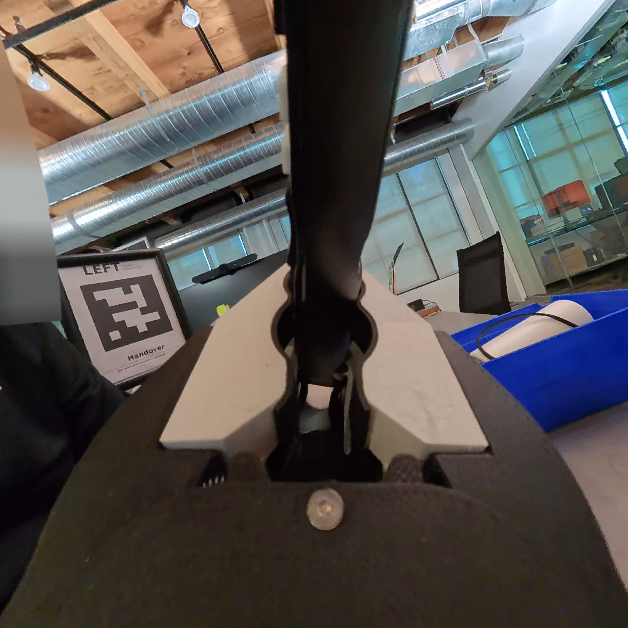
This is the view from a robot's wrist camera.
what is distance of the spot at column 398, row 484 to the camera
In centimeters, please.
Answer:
About 5.6 cm
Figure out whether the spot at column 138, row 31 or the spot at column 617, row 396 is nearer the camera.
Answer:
The spot at column 617, row 396
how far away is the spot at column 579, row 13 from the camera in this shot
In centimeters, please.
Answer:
About 238.8 cm
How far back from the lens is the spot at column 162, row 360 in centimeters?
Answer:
About 74.9 cm
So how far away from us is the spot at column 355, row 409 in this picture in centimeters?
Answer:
About 7.9 cm
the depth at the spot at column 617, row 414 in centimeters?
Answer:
About 33.4 cm
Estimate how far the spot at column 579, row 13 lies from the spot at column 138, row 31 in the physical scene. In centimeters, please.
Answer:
About 363.1 cm
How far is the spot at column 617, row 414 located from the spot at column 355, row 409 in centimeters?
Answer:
About 42.2 cm
